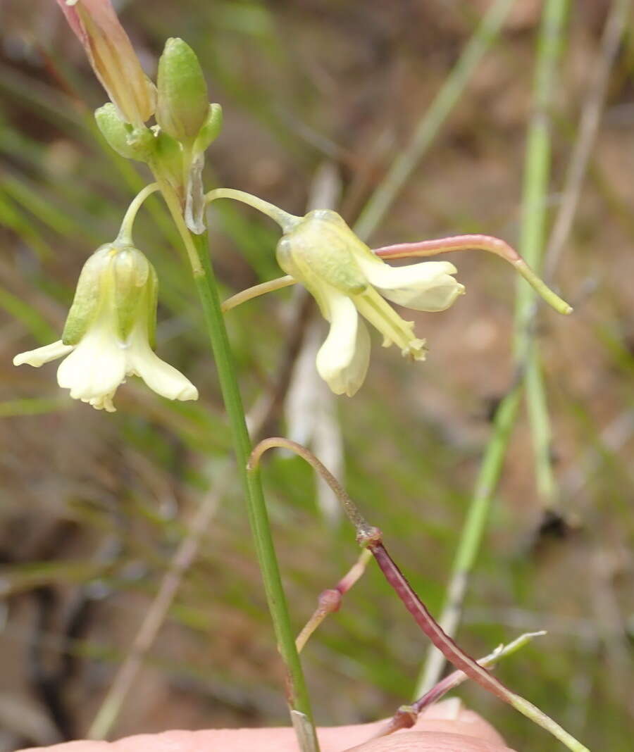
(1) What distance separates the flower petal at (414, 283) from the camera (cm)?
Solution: 10.3
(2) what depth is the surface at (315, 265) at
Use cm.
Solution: 10.3
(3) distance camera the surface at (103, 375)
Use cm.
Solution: 10.1
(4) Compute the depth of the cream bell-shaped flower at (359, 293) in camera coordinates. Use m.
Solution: 0.103
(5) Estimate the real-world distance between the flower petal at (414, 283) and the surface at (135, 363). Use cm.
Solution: 2.3
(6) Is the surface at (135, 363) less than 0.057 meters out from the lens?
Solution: No.
